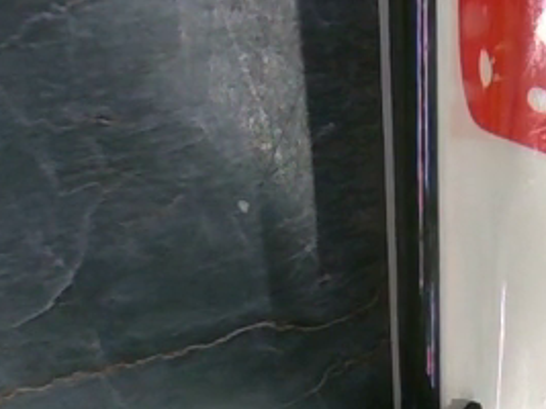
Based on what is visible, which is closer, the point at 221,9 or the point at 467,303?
the point at 221,9

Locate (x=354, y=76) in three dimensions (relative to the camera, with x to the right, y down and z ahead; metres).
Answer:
(0.011, -0.017, 0.119)

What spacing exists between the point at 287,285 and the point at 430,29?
0.041m

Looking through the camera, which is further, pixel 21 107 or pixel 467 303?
pixel 467 303

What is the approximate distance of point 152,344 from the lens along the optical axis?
12.6cm

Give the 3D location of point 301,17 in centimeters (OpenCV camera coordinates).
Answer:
(0.4, -2.3, 11.4)

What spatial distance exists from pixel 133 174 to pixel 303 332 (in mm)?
36

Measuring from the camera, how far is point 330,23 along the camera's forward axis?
11.5 centimetres

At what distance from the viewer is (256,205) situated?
4.81 inches

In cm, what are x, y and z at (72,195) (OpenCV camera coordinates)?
(-2.3, -0.1, 11.4)

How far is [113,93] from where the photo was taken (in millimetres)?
111

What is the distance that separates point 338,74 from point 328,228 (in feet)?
0.072

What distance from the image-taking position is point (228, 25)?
0.365 ft

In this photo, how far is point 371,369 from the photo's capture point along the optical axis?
14.1 cm

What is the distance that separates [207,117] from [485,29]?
1.51 inches

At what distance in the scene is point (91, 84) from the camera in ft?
0.359

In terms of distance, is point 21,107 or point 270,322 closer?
point 21,107

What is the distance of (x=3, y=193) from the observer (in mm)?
112

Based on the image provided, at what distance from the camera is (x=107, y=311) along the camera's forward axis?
0.401 feet

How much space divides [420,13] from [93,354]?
62mm
